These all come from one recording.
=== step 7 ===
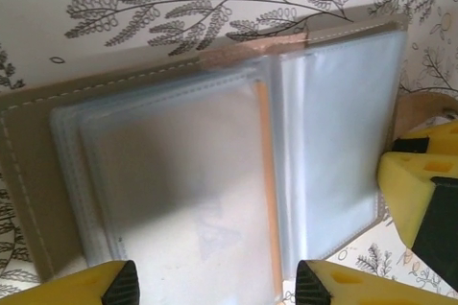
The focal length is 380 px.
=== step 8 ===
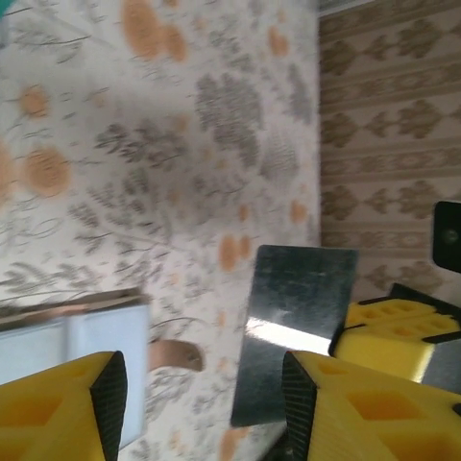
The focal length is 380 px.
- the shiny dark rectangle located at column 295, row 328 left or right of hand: right
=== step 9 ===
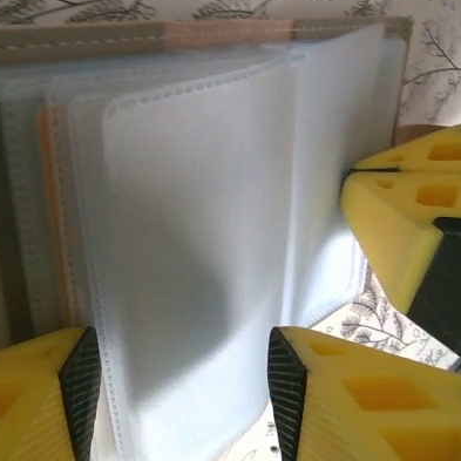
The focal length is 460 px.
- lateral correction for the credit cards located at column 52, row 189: left 0.023 metres
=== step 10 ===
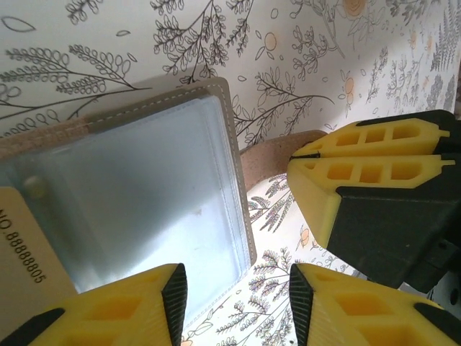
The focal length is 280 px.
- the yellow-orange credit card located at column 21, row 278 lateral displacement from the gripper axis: left 0.062 metres
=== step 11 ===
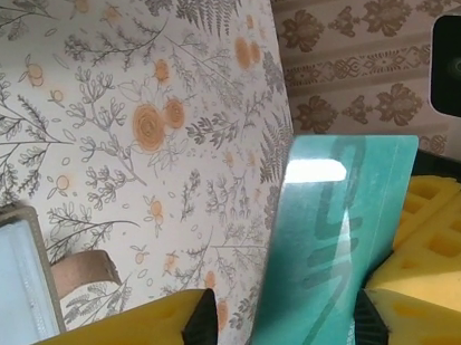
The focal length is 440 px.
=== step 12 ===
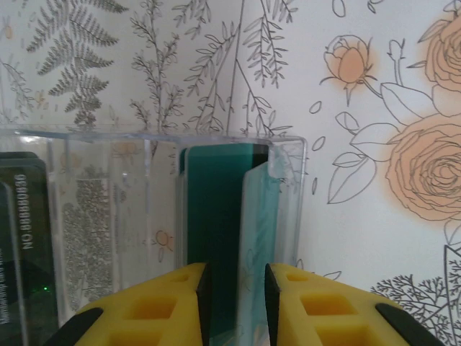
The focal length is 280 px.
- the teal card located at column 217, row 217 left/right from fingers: left 0.007 metres
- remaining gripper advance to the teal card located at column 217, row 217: 0.009 metres
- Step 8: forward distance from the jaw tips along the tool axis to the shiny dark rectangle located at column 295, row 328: 0.060 metres
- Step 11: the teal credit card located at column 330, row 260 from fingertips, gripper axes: right 0.010 metres / up 0.006 metres / forward 0.009 metres
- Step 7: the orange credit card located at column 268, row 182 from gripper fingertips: 0.051 metres
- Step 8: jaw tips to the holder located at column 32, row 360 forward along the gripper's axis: 0.074 metres
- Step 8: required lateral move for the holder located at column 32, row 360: left
